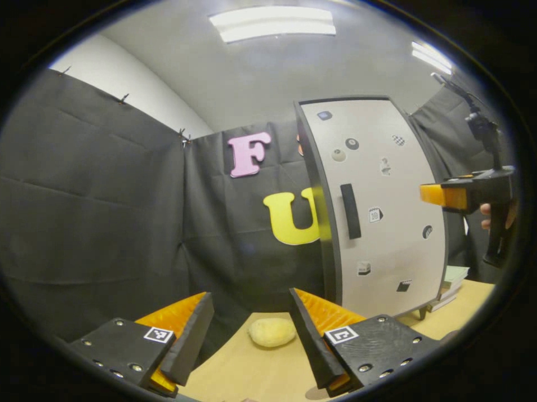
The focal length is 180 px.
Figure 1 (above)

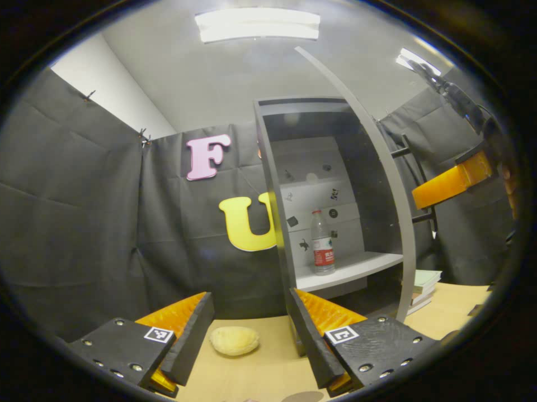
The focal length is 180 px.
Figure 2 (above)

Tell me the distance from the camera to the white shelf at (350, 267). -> Looks like 478 millimeters.
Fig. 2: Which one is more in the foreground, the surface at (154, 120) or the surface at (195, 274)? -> The surface at (195, 274), I think.
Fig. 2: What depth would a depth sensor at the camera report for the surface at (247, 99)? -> 1926 millimeters, roughly.
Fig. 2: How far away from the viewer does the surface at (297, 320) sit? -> I'd say 106 millimeters.
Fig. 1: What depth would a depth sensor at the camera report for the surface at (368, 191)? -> Close to 393 millimeters.
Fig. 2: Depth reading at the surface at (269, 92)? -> The depth is 1845 millimeters.
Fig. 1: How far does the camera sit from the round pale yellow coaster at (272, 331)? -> 442 millimeters or so.
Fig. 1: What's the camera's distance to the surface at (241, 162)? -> About 1027 millimeters.
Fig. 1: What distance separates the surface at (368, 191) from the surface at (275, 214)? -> It's about 536 millimeters.
